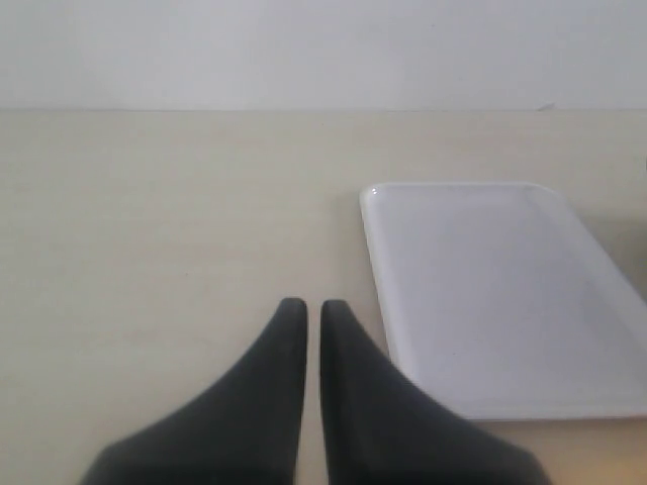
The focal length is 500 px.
What's the depth to the point at (483, 252), in millimetres? A rough figure will do.
Answer: 427
Guess how far the point at (562, 392) is from the lens. [millimetres] A rough figure will do.
Answer: 315
Depth to the point at (50, 82), please. [millimetres] A rough figure will do.
Answer: 617
